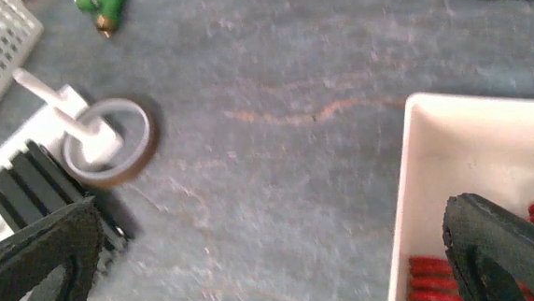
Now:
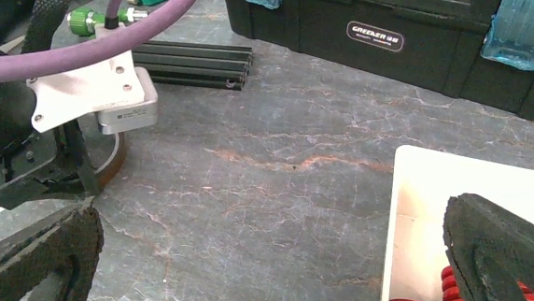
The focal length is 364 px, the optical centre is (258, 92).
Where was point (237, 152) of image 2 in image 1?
[256, 112]
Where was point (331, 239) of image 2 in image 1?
[357, 191]
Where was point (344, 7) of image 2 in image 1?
out of view
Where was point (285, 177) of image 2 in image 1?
[305, 131]
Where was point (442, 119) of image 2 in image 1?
[477, 30]
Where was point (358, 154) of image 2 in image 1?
[381, 92]
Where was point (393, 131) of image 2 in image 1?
[418, 57]
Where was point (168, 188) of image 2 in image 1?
[197, 160]
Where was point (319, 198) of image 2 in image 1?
[342, 149]
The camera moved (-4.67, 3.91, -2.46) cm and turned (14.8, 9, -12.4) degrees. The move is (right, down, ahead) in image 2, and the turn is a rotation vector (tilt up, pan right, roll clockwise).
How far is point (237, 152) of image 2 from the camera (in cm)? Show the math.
Match in image 1: (256, 112)
Lens distortion: small
Without the rotation = (256, 112) rotated by (-14.8, -9, 12.4) degrees = (182, 203)
Parallax in x = 182 - 237 = -55 px
Pixels from centre = 182 - 258 = -76 px
Depth = (focal length · move right - pixels from centre · move ahead) / parallax = (364 · (-4.67) - (-76) · (-2.46)) / (-55) = (-1699.88 - 186.96) / (-55) = -1886.84 / (-55) = 34.3 cm
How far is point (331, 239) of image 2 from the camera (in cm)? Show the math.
Match in image 1: (357, 191)
Lens distortion: small
Without the rotation = (357, 191) rotated by (-14.8, -9, 12.4) degrees = (270, 313)
Parallax in y = 313 - 239 = 74 px
Pixels from centre = 313 - 92 = 221 px
Depth = (focal length · move down - pixels from centre · move ahead) / parallax = (364 · 3.91 - 221 · (-2.46)) / 74 = (1423.24 - (-543.66)) / 74 = 1966.9 / 74 = 26.6 cm
